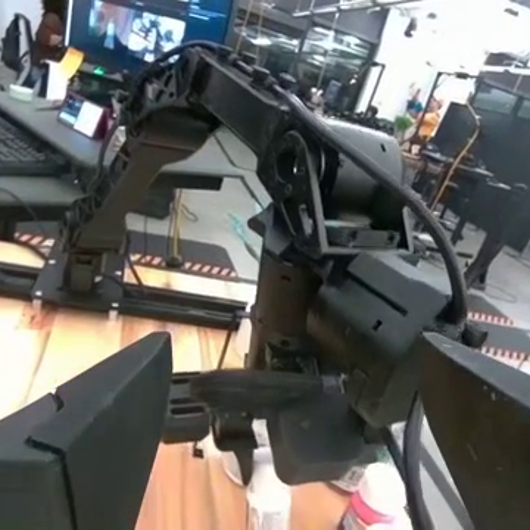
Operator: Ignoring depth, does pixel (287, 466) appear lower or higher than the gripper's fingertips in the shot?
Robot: In the shot, pixel (287, 466) appears lower than the gripper's fingertips.
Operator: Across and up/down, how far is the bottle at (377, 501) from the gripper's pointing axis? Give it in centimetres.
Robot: Go 8.7 centimetres right and 25.1 centimetres down.
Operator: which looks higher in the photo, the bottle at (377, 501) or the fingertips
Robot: In the photo, the fingertips appear higher than the bottle at (377, 501).
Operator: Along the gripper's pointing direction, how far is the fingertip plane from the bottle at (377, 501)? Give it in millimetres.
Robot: Still 191 millimetres.
